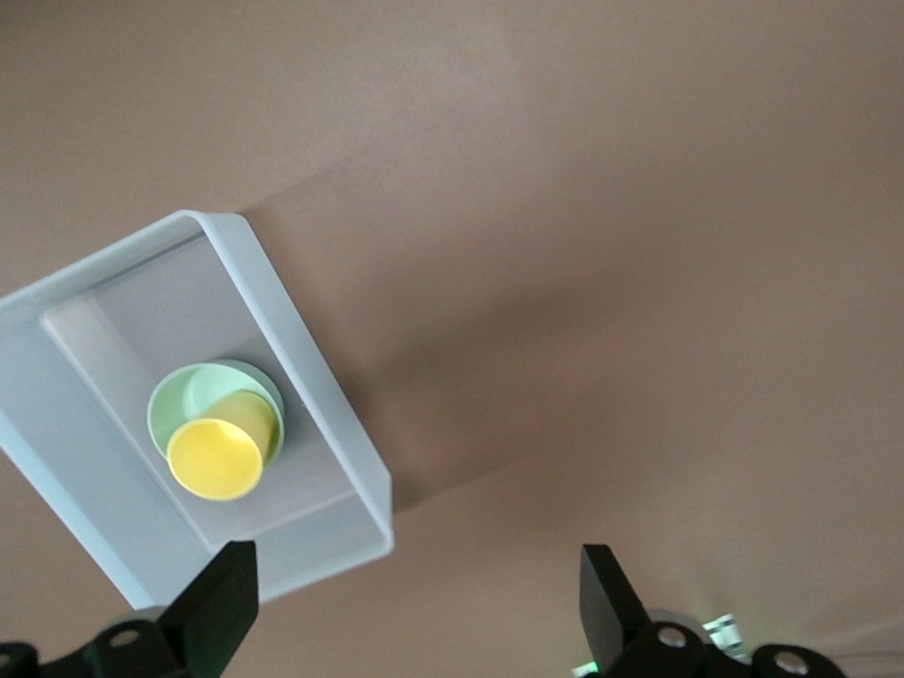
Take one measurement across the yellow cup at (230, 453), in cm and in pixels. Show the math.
True size ≈ 7.2 cm
Edge pixels: (203, 413), (253, 488)
Size in the image = √((253 − 203)² + (488 − 413)²) = 90 px
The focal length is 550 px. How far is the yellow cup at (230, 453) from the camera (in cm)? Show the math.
Distance = focal length × true size / size in the image = 550 × 7.2 / 90 = 44.0 cm
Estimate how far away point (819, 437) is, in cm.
55.8
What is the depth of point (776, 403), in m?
0.55
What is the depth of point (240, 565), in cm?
13.8
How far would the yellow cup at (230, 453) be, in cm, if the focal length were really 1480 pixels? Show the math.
Distance = focal length × true size / size in the image = 1480 × 7.2 / 90 = 118.4 cm
